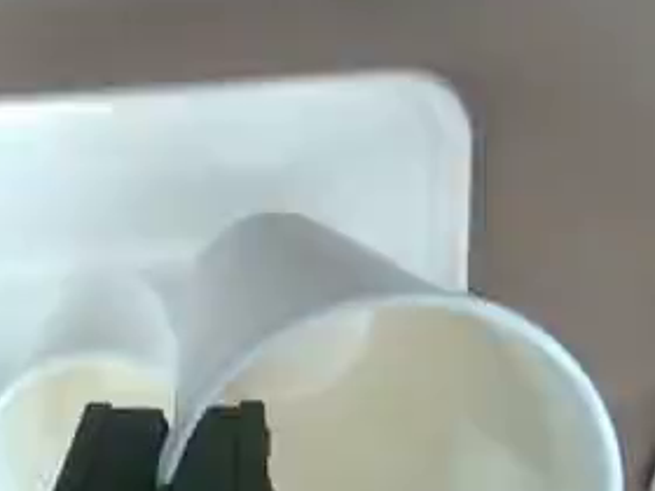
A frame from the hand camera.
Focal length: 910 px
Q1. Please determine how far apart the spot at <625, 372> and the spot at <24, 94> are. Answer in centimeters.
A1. ~32.0 cm

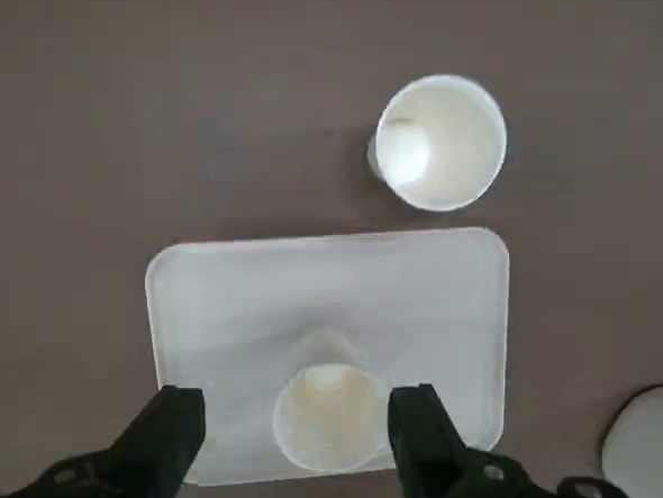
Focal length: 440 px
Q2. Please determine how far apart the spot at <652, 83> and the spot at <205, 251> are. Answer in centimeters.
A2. ~40.2 cm

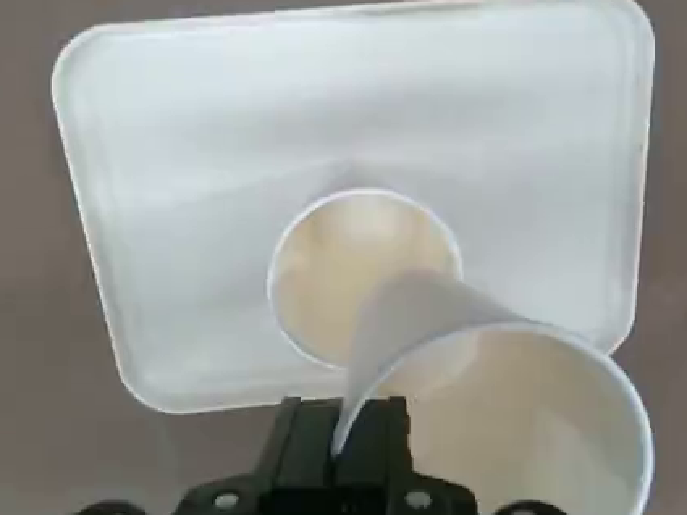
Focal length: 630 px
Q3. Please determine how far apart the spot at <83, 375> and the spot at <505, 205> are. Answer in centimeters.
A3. ~26.4 cm

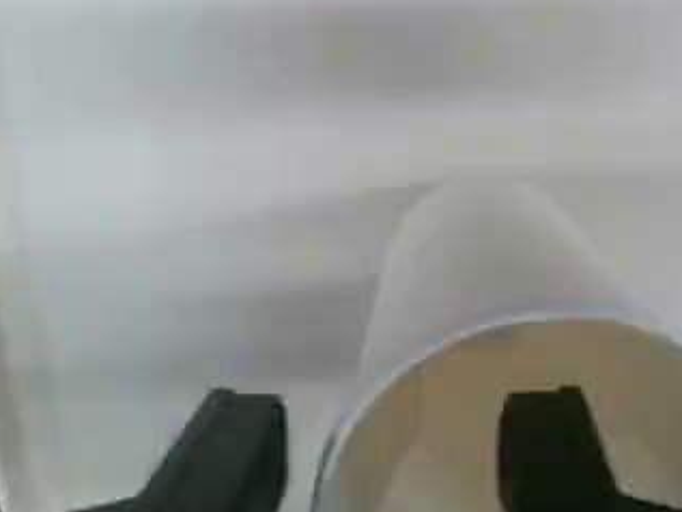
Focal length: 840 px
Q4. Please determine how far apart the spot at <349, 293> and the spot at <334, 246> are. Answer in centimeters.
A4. ~1.5 cm

